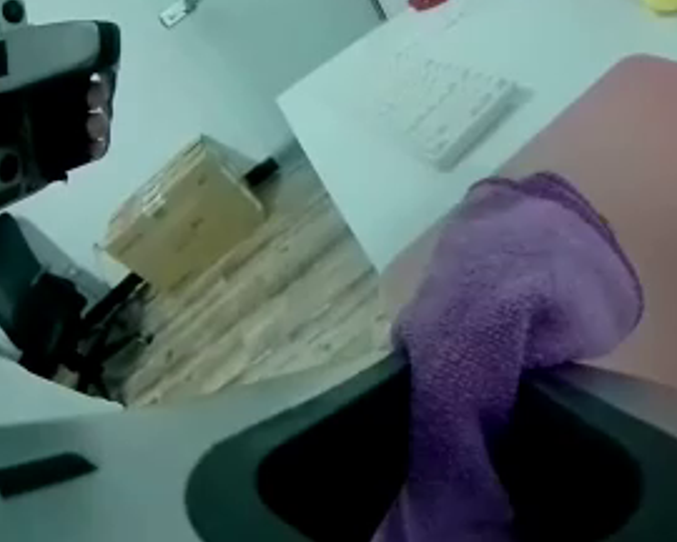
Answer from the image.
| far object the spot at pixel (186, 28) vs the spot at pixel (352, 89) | the spot at pixel (186, 28) |
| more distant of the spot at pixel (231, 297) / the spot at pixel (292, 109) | the spot at pixel (231, 297) |
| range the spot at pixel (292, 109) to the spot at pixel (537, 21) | 0.5 m |
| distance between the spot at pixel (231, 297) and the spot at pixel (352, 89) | 1.4 m |
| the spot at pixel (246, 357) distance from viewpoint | 1.6 m |
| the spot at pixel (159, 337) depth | 2.0 m |
